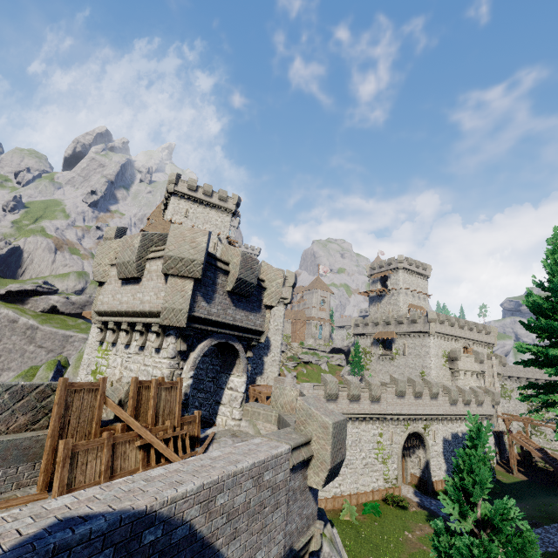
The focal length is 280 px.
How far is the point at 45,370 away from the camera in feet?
79.7

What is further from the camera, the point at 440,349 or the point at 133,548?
the point at 440,349

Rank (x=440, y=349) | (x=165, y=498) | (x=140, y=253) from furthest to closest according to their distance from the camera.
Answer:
1. (x=440, y=349)
2. (x=140, y=253)
3. (x=165, y=498)

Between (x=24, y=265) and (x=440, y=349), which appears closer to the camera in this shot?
(x=440, y=349)

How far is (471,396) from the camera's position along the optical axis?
37.8 metres

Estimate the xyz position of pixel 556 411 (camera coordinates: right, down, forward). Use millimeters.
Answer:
(12581, 6024, 12641)

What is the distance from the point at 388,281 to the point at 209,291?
63.9 metres

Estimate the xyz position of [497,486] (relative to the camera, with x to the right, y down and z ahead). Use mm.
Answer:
(26836, 25550, 34281)

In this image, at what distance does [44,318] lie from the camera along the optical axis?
55625 millimetres

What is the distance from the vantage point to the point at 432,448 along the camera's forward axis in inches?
1332

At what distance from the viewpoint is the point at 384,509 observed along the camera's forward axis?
2706 cm

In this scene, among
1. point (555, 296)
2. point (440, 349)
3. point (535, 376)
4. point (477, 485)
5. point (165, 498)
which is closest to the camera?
point (165, 498)

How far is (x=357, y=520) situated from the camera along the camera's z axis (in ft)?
81.6

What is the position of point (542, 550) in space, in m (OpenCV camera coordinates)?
(21.48, 22.12, 22.72)

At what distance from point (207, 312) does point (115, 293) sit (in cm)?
435

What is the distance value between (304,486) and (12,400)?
7.51 metres

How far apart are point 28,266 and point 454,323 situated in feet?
341

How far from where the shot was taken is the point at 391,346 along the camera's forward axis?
5769cm

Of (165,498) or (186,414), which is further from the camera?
(186,414)

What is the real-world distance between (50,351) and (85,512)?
63.1 metres

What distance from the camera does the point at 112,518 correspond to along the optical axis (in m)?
3.61

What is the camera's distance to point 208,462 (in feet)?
18.6

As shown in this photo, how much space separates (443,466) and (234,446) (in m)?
39.5
